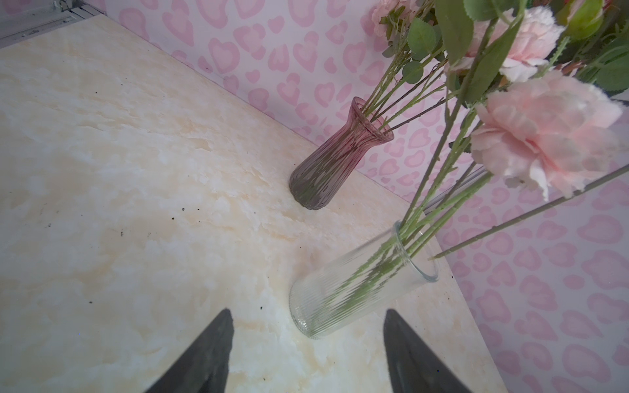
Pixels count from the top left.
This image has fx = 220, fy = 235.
Work out where to send the fingers, relative to themselves, to reach the pink bloom at <544, 141>. (Unit: millimetres)
=> right 138; up 58; forward 62
Measure the sideways offset of the ribbed purple vase at <319, 175> from the jaws. (Unit: millimetres)
=> right 32
Teleop check — nudging the hand 400 mm forward, would it still be short of the ribbed purple vase at <319, 175>? Answer yes or no.
=> no
